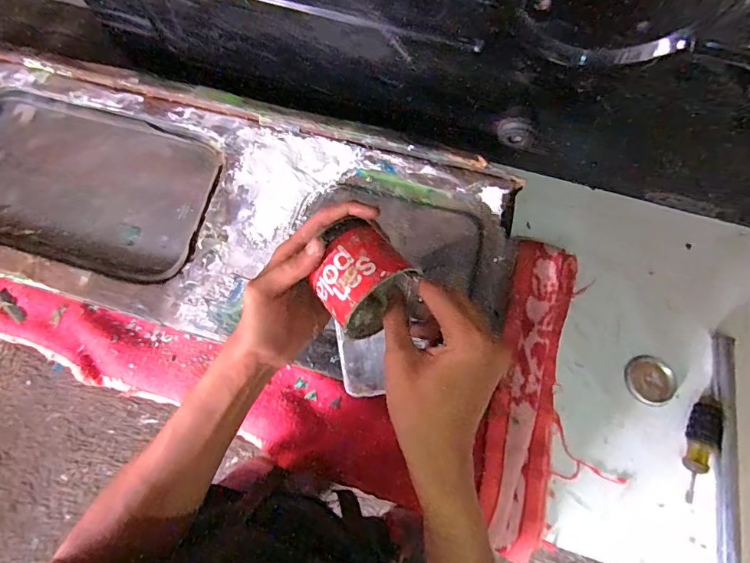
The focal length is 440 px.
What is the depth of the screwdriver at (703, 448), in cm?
62.6
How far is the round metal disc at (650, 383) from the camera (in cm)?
66.5
